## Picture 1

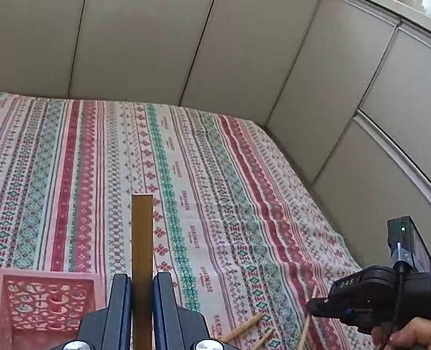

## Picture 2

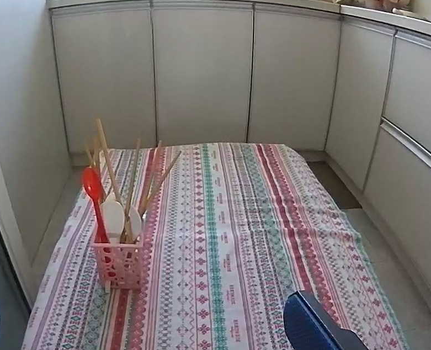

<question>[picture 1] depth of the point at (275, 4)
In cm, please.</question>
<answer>110 centimetres.</answer>
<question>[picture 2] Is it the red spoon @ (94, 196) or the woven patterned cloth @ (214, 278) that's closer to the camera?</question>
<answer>The red spoon is the nearer one.</answer>
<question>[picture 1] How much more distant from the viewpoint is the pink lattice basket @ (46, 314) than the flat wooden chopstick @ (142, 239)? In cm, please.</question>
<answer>13 centimetres, approximately.</answer>
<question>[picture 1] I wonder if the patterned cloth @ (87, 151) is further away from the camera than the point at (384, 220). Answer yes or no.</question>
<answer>No.</answer>
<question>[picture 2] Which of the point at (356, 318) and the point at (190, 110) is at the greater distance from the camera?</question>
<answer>I think the point at (190, 110).</answer>
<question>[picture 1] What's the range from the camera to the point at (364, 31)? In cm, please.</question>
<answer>Around 96 centimetres.</answer>
